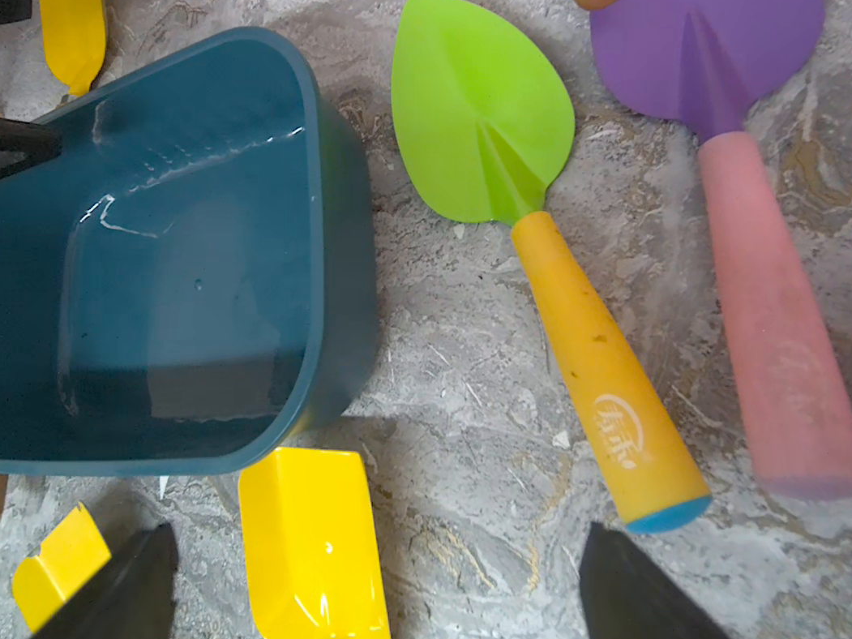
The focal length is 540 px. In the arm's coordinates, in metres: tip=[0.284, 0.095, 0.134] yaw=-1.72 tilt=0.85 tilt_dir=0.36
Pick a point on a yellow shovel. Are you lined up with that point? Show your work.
Yellow shovel: pixel (313, 561)
Where the gripper would land, going straight down: (549, 476)
Gap right in the picture ≈ -0.100 m
Gap up in the picture ≈ -0.037 m
Picture right, in the arm's axes = (cos(yaw), sin(yaw)) = (cos(-1.72), sin(-1.72)) = (-0.149, -0.989)
Picture up, in the arm's axes = (-sin(yaw), cos(yaw)) = (0.989, -0.149)
Move = gap right × picture right + gap up × picture up = -0.100 × (-0.149, -0.989) + (-0.037) × (0.989, -0.149) = (-0.022, 0.104) m
New position = tip + move = (0.284, 0.095) + (-0.022, 0.104) = (0.262, 0.199) m
Distance to move = √((-0.022)² + 0.104²) = 0.106 m
Lined up (within 0.02 m)? 0.106 ≥ 0.02, so no
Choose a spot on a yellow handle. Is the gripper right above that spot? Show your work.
Yellow handle: pixel (653, 476)
Where the gripper would land, going straight down: (549, 476)
Gap right in the picture ≈ 0.037 m
Gap up in the picture ≈ 0.007 m
Picture right, in the arm's axes = (cos(yaw), sin(yaw)) = (cos(-1.72), sin(-1.72)) = (-0.149, -0.989)
Picture up, in the arm's axes = (-sin(yaw), cos(yaw)) = (0.989, -0.149)
Move = gap right × picture right + gap up × picture up = 0.037 × (-0.149, -0.989) + 0.007 × (0.989, -0.149) = (0.001, -0.038) m
New position = tip + move = (0.284, 0.095) + (0.001, -0.038) = (0.285, 0.057) m
Distance to move = √(0.001² + (-0.038)²) = 0.038 m
Lined up (within 0.02 m)? 0.038 ≥ 0.02, so no
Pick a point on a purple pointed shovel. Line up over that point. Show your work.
Purple pointed shovel: pixel (713, 27)
Where the gripper would land, going straight down: (549, 476)
Gap right in the picture ≈ 0.071 m
Gap up in the picture ≈ 0.149 m
Picture right, in the arm's axes = (cos(yaw), sin(yaw)) = (cos(-1.72), sin(-1.72)) = (-0.149, -0.989)
Picture up, in the arm's axes = (-sin(yaw), cos(yaw)) = (0.989, -0.149)
Move = gap right × picture right + gap up × picture up = 0.071 × (-0.149, -0.989) + 0.149 × (0.989, -0.149) = (0.137, -0.092) m
New position = tip + move = (0.284, 0.095) + (0.137, -0.092) = (0.421, 0.003) m
Distance to move = √(0.137² + (-0.092)²) = 0.165 m
Lined up before moving (within 0.02 m)? 0.165 ≥ 0.02, so no
